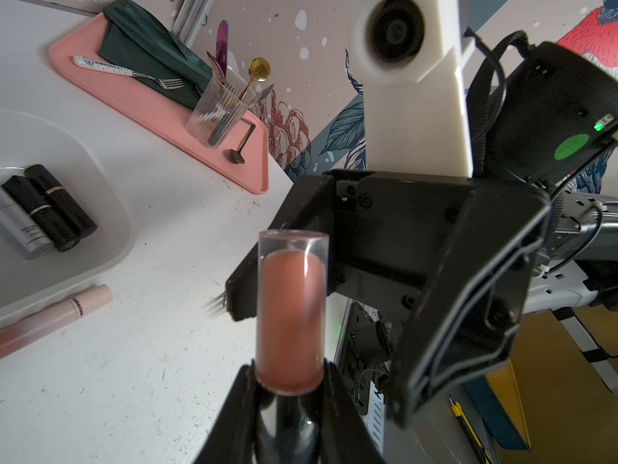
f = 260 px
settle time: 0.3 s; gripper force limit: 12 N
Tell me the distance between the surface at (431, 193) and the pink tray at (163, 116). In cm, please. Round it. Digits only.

48

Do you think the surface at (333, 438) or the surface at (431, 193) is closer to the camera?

surface at (333, 438)

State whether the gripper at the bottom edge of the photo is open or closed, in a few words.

Closed around a tube

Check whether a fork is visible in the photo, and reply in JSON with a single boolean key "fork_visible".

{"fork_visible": true}

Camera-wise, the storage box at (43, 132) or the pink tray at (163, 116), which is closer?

storage box

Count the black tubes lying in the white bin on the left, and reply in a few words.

Two black tubes

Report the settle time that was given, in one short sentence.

The settle time is 0.3 s.

